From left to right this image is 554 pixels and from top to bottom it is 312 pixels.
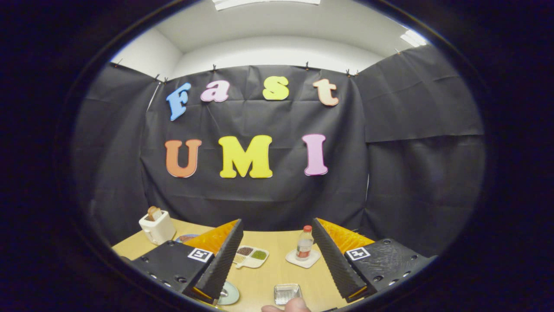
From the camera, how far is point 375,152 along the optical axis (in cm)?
82.1

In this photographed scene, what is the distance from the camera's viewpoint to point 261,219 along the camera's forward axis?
32.62 inches

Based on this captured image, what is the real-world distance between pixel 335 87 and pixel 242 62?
844 mm

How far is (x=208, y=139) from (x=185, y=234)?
69.4cm

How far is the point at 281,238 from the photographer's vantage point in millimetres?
644

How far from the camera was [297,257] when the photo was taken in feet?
1.423

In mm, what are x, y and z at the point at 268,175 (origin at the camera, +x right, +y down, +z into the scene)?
(-77, 118, 862)

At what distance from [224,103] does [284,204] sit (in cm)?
87.7

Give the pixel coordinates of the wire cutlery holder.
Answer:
(287, 293)

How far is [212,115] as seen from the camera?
0.823 m

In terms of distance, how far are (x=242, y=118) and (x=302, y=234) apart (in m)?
0.823

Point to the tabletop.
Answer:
[268,273]

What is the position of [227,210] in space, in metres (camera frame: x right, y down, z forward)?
(-0.352, 0.386, 0.804)

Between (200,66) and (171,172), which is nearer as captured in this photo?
(171,172)

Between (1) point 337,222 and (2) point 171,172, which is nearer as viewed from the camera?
(2) point 171,172

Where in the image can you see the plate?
(231, 294)

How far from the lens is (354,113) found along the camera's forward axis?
3.024 feet

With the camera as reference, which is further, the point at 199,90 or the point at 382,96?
the point at 199,90

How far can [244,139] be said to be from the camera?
85.4cm

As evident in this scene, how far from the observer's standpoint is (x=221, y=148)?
2.723 feet
